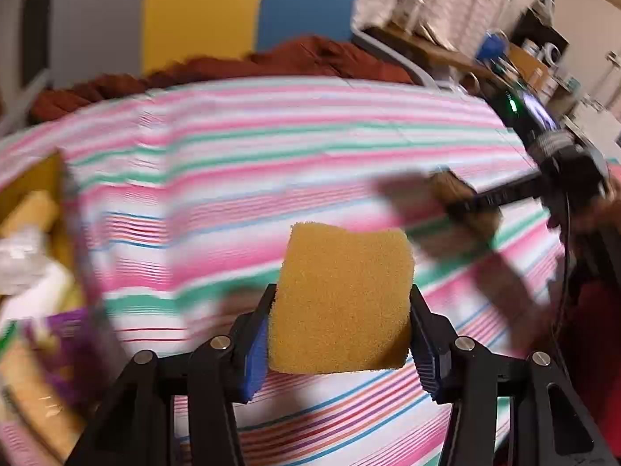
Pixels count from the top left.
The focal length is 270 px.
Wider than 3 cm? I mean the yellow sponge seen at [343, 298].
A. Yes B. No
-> A. Yes
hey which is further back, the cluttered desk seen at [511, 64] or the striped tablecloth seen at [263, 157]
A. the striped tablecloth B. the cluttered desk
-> B. the cluttered desk
